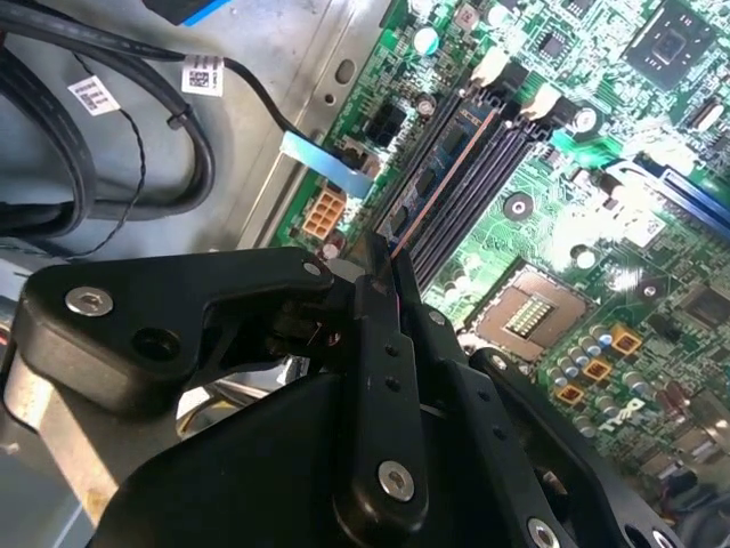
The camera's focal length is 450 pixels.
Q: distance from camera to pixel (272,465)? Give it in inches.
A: Roughly 2.5 in from the viewpoint.
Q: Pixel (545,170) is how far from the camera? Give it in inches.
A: Estimated at 6.9 in.
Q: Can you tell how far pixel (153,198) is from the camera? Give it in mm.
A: It's 198 mm away.
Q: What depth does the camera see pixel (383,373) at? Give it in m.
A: Roughly 0.083 m.
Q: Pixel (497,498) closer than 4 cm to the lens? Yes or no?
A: No
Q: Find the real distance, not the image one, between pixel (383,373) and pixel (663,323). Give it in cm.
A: I get 18.0 cm.
